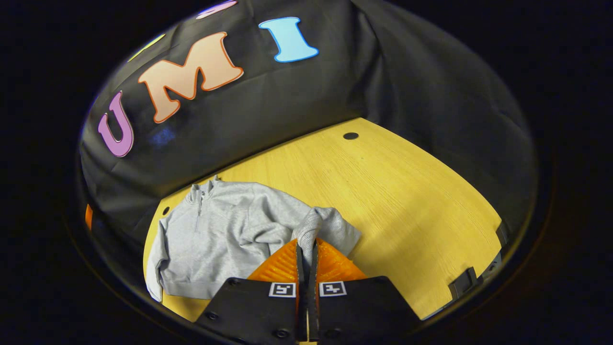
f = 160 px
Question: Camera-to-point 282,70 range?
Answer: ~41.7 cm

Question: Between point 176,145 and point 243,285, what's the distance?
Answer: ~64.7 cm

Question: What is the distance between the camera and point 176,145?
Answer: ~43.6 cm

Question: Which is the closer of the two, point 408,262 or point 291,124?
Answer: point 408,262

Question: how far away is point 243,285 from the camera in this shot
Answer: ~5.7 cm

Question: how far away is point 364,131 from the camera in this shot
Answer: ~54.0 cm

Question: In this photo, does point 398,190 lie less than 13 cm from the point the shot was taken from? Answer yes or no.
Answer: no

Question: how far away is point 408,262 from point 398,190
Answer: ~17.9 cm

